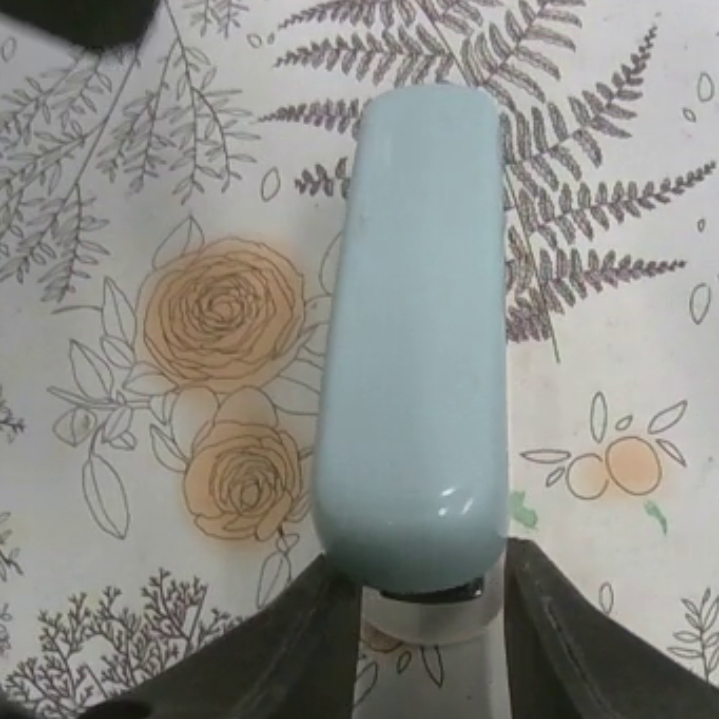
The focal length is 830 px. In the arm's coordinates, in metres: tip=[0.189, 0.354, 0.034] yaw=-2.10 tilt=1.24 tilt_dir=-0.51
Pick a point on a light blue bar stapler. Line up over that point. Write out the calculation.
Light blue bar stapler: pixel (412, 422)
Where the gripper would land: (431, 558)
Gap right in the image ≈ 0.000 m
Gap up in the image ≈ 0.012 m
Image right, in the arm's axes = (cos(yaw), sin(yaw)) = (cos(-2.10), sin(-2.10)) = (-0.505, -0.863)
Image up, in the arm's axes = (-sin(yaw), cos(yaw)) = (0.863, -0.505)
Move = gap right × image right + gap up × image up = 0.000 × (-0.505, -0.863) + 0.012 × (0.863, -0.505) = (0.010, -0.006) m
Target = tip + move = (0.189, 0.354) + (0.010, -0.006) = (0.199, 0.348) m
Distance to move = √(0.010² + (-0.006)²) = 0.012 m
Lined up before the move (within 0.02 m)? 0.012 < 0.02, so yes
